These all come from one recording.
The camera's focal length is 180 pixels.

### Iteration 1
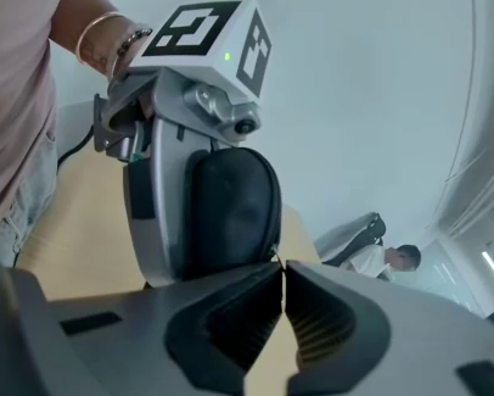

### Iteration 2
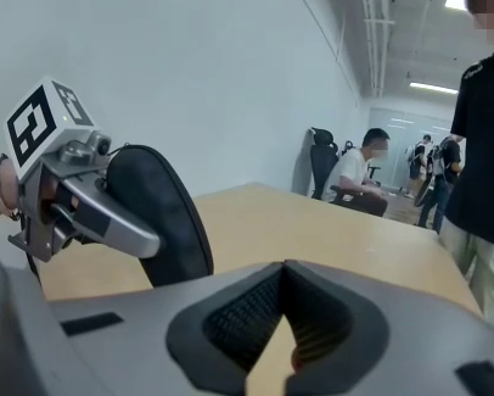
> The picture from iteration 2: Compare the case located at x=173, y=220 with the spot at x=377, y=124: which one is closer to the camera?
The case located at x=173, y=220
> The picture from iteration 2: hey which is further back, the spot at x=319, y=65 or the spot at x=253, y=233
The spot at x=319, y=65
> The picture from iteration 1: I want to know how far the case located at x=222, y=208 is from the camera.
122 millimeters
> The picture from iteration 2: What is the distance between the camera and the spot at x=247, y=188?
1035 millimeters
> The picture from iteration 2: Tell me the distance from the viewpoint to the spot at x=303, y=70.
1182 millimeters
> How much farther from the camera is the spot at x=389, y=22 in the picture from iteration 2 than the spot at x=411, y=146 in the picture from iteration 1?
321 millimeters
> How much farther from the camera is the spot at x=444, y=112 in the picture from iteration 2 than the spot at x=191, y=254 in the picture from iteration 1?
2496 millimeters
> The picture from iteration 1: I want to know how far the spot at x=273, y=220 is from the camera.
122 millimeters
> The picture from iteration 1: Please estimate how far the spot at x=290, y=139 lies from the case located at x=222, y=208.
643 millimeters
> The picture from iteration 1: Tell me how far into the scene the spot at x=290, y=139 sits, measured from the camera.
692 millimeters
